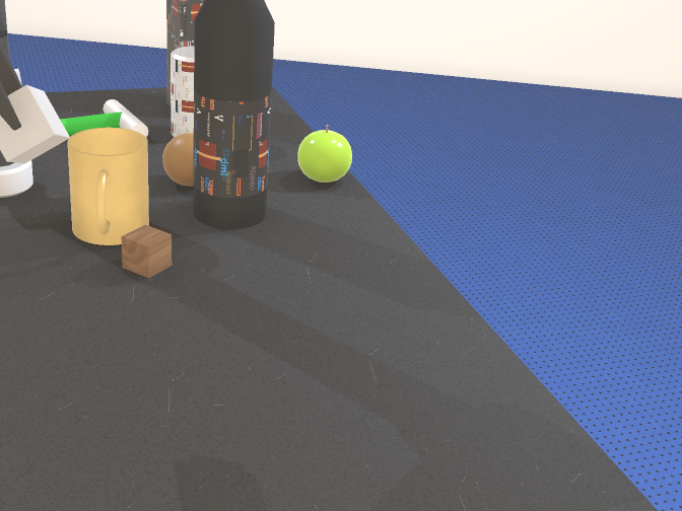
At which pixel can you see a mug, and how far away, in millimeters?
[108, 184], 1050 millimeters

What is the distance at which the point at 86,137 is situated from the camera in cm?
109.9

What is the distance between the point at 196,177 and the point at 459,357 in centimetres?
39.1

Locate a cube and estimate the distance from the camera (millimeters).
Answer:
(32, 129), 774 millimeters

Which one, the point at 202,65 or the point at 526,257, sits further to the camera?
the point at 526,257

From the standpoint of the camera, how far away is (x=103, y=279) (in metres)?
1.015

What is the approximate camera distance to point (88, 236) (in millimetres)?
1081

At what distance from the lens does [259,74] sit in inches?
42.14

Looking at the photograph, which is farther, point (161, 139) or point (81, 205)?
point (161, 139)

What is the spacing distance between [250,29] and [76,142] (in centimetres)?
23.3

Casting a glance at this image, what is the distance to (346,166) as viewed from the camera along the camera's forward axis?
1.263 meters

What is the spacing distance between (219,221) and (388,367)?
326 millimetres

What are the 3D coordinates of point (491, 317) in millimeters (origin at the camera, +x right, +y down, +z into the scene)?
(345, 143, 2274)

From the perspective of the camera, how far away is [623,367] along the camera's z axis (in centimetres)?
213.0

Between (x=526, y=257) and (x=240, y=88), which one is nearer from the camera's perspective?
(x=240, y=88)

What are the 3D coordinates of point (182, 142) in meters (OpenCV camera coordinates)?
(-0.196, -0.140, 1.206)

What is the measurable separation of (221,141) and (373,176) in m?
1.893

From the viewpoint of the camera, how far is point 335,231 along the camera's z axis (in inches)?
45.55

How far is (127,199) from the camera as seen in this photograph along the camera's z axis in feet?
3.501
